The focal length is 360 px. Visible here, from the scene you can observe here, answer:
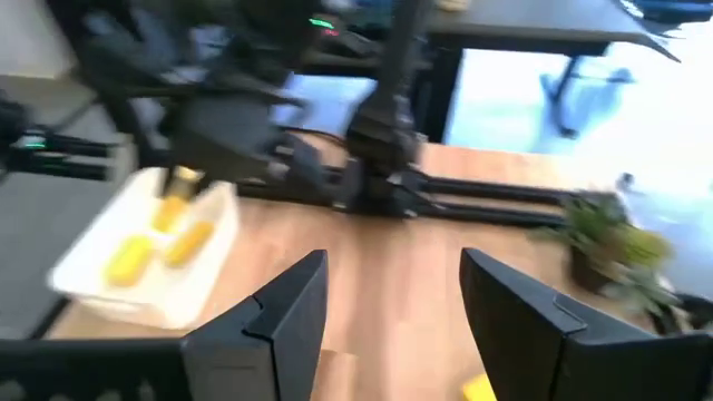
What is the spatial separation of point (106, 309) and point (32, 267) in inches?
60.34

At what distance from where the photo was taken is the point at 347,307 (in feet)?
1.49

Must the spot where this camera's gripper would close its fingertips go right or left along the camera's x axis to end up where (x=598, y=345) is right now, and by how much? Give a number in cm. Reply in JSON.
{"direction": "right", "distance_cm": 2.4}

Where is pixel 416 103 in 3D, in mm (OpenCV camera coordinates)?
(129, -241, 881)

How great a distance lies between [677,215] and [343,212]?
193.8 centimetres

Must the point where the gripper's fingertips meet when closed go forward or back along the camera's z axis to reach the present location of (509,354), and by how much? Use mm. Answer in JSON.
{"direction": "back", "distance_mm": 32}

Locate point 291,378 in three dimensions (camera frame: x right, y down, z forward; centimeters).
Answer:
(-1.4, 3.4, 7.0)

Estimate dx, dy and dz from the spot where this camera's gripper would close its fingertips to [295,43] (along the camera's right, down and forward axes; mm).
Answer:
(-54, -122, 126)

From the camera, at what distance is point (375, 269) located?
0.49 metres

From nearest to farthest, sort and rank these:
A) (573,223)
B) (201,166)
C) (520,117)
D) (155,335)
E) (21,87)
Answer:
1. (201,166)
2. (155,335)
3. (573,223)
4. (520,117)
5. (21,87)

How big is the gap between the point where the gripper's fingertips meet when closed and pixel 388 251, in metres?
0.41

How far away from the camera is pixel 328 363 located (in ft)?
1.33

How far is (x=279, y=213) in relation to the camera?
560mm

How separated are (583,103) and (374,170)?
237.5 cm

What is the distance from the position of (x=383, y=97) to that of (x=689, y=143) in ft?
8.20

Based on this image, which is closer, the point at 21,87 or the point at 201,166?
the point at 201,166

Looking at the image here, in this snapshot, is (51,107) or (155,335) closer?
(155,335)

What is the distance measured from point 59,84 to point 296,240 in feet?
9.58

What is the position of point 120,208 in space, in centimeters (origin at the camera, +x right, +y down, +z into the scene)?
(-31.2, 0.9, 46.2)

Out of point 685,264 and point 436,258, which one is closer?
point 436,258

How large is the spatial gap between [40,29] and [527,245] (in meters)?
3.23

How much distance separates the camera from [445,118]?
0.92 m

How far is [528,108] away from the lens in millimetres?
2296

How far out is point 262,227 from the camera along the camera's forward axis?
1.772 feet

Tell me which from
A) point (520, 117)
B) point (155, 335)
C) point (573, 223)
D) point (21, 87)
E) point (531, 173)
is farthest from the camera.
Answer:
point (21, 87)

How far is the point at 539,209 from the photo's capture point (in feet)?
1.85

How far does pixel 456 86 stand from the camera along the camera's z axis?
84.1 cm
